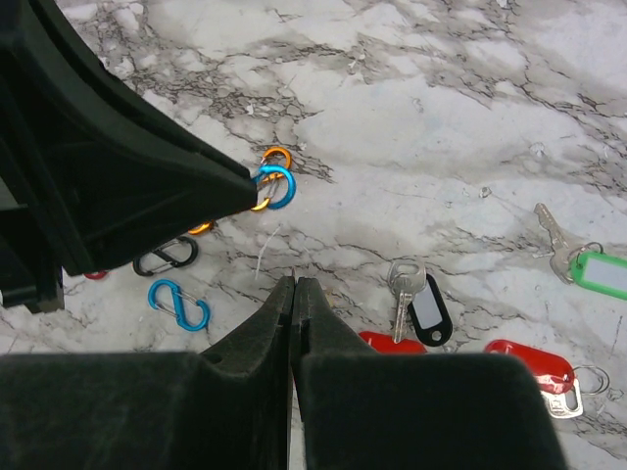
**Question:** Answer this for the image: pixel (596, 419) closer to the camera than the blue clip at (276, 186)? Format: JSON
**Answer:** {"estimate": true}

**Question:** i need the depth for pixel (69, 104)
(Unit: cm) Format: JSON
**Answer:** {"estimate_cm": 10.1}

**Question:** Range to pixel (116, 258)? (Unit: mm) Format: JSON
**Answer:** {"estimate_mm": 159}

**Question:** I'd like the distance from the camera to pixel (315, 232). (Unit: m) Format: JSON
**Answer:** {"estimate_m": 0.270}

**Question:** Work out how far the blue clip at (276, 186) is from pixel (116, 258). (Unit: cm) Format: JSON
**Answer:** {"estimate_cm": 14.2}

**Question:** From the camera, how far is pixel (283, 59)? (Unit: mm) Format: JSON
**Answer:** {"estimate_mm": 307}

